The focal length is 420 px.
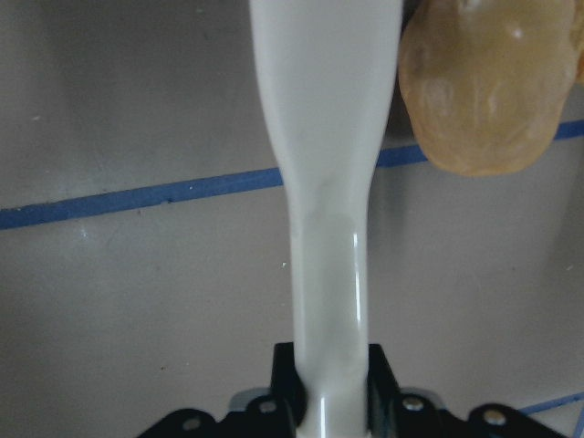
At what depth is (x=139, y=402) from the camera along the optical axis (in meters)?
0.257

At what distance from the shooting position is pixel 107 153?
19.0cm

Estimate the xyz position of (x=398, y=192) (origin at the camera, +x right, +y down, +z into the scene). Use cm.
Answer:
(5.6, -1.5, 22.8)

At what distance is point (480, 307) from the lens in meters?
0.279

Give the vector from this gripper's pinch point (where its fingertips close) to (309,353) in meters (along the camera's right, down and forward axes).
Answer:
(-0.007, -0.014, -0.022)

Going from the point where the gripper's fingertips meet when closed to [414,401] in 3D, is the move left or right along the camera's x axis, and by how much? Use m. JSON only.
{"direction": "right", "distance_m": 0.020}

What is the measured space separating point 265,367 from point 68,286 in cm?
12.3

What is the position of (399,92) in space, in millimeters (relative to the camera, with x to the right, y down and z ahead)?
(50, -61, 201)

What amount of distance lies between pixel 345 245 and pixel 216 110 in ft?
0.312

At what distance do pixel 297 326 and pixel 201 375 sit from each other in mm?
142

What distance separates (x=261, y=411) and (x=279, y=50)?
0.100m

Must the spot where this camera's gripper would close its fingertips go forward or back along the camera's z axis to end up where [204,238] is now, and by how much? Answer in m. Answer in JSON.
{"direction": "forward", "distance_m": 0.057}

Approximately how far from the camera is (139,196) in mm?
201

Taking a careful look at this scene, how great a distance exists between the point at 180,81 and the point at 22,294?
13.3cm

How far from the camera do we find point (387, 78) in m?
0.129

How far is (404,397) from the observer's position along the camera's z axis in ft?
0.381

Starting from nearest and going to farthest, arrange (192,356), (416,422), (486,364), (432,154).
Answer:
(416,422) → (432,154) → (192,356) → (486,364)

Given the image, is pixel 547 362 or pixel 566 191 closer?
pixel 566 191

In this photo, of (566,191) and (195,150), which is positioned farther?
(566,191)

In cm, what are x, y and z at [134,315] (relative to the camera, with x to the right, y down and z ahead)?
(-8.6, 5.1, 22.9)

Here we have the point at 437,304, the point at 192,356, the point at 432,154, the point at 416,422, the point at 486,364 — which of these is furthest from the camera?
the point at 486,364

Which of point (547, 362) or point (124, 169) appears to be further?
point (547, 362)

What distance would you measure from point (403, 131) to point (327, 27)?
0.350 feet

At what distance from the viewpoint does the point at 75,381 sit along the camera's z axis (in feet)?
0.789

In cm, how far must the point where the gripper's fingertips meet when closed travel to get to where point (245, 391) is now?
12.8

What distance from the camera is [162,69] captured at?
0.179 m

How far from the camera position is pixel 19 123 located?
0.177m
